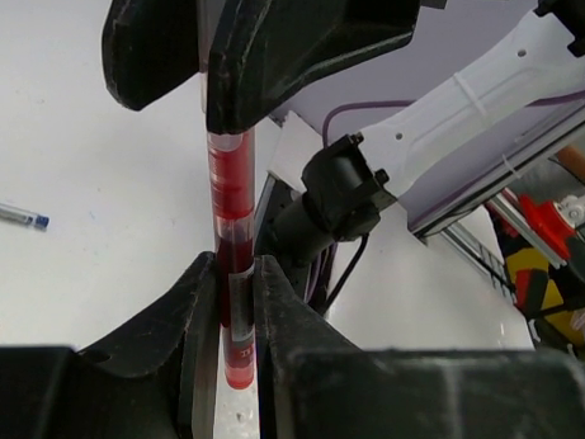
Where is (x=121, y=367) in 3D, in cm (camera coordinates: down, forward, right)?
(2.0, 6.6, -2.3)

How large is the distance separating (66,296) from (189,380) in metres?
0.304

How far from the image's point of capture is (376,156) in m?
0.464

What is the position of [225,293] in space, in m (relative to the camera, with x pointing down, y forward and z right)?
(0.020, 0.133, -0.018)

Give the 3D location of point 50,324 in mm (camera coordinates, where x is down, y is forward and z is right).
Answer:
(71, 327, -165)

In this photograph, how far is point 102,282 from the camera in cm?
37.6

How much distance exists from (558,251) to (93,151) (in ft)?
4.484

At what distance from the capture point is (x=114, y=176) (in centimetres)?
44.8

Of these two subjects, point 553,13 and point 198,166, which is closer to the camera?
point 553,13

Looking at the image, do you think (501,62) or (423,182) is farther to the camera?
(423,182)

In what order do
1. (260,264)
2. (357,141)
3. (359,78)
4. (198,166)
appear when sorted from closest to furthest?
(260,264) → (357,141) → (198,166) → (359,78)

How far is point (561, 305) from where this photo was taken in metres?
2.061

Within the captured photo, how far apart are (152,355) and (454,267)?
0.899 metres

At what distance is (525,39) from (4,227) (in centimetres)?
43.7

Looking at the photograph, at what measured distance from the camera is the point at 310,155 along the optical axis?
74.8 centimetres

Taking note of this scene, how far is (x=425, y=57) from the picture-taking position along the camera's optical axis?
0.710 meters

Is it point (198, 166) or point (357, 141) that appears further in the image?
point (198, 166)

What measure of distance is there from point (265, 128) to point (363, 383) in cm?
69.2

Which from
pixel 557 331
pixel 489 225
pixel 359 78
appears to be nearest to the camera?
pixel 359 78

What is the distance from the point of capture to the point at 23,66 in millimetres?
445

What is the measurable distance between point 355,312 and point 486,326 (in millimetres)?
364

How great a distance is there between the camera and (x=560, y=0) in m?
0.409

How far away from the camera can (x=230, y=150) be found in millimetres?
102
